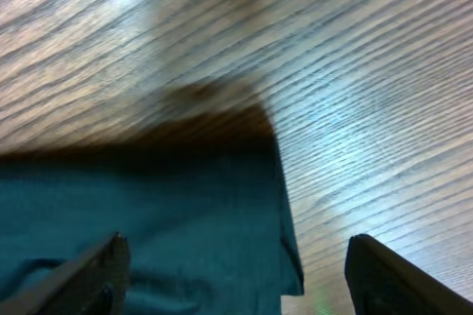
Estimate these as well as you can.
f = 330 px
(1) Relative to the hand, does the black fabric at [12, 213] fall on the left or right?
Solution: left
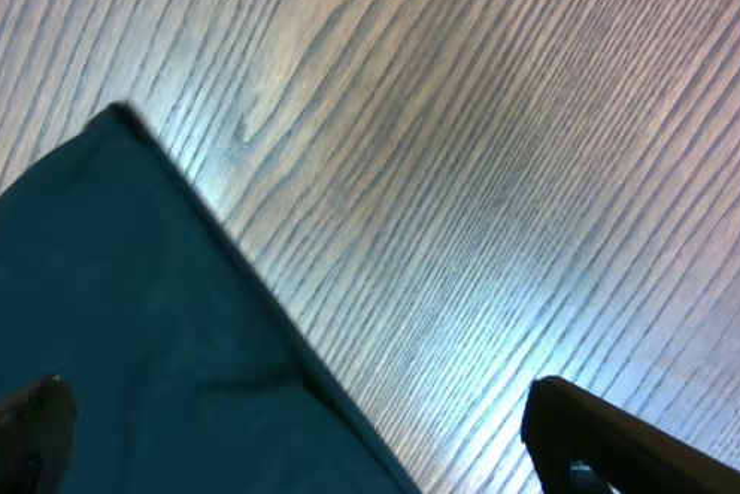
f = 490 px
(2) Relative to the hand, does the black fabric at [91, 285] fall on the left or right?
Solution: left
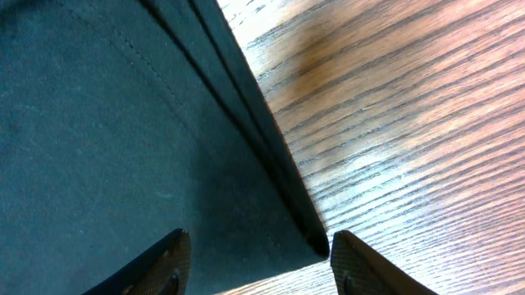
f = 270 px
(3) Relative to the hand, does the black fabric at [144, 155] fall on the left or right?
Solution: left
